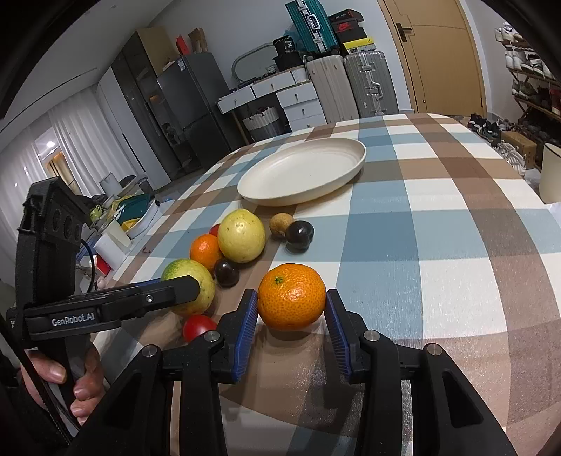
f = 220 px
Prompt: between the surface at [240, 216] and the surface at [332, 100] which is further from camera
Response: the surface at [332, 100]

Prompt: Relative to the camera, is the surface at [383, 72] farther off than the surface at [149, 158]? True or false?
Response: false

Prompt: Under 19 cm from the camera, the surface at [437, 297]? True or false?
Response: true

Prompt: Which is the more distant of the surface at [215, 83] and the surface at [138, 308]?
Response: the surface at [215, 83]

